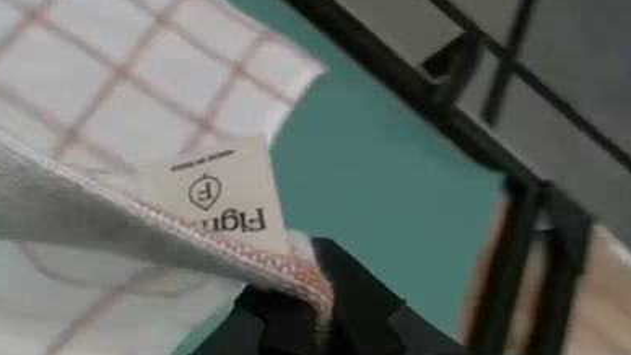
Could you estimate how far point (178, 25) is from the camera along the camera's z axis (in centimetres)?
37.1

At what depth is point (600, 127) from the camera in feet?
7.89

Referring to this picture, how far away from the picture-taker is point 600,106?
8.098ft

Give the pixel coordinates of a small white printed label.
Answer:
(217, 196)

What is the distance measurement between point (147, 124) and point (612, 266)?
441 mm

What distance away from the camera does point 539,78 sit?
2281 mm

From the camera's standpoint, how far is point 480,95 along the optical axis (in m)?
2.06

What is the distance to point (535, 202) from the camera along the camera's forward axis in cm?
48.6

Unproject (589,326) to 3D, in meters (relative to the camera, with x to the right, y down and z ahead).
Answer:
(0.230, 0.126, 0.480)

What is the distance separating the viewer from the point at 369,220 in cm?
40.6

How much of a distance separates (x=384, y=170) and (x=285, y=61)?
0.12 meters

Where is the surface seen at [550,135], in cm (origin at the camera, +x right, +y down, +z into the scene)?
(91.2, -16.4, 220.9)

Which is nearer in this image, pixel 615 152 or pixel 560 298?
pixel 560 298

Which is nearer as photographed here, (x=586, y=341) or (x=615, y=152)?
(x=586, y=341)

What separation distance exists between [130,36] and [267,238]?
0.963 ft

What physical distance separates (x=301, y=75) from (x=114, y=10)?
0.482 ft

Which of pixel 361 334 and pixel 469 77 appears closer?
pixel 361 334

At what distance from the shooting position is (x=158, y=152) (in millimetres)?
334
